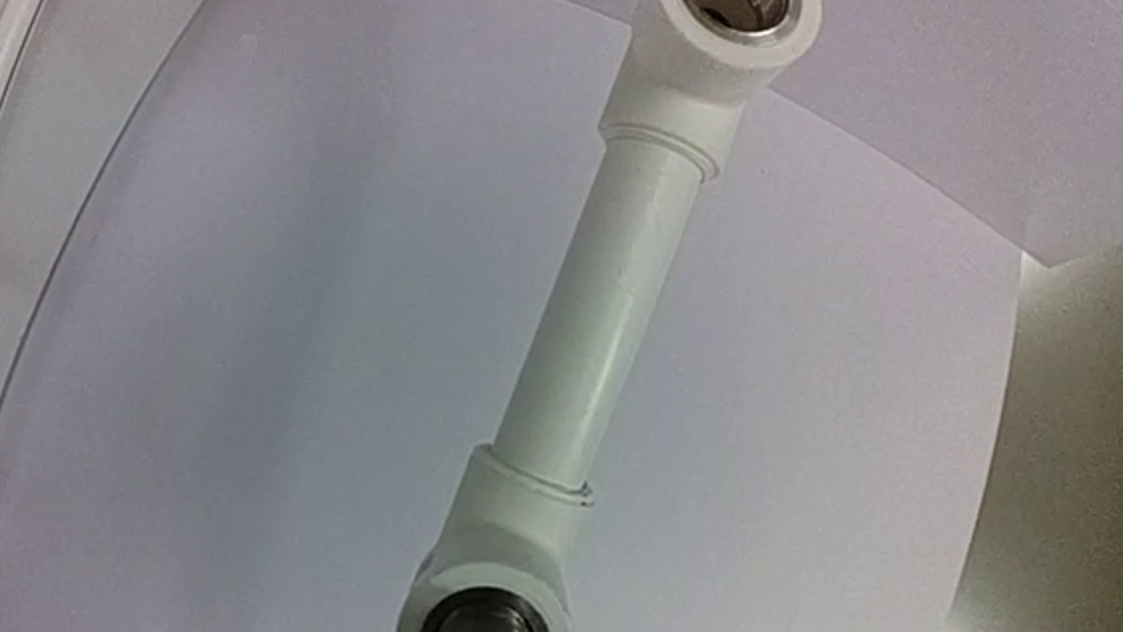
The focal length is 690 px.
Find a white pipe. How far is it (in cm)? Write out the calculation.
Pixel: (643, 194)
Edge pixels: (535, 475), (662, 145)
Size in the image = √((662 - 535)² + (475 - 145)²) = 354 px
Physical size ≈ 8.5 cm
Depth = focal length × physical size / size in the image = 690 × 8.5 / 354 = 16.6 cm
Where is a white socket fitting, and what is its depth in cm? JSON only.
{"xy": [697, 54], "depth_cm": 12.8}
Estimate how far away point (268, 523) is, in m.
0.52
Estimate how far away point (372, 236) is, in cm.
54.8
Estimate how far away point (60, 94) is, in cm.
40.8
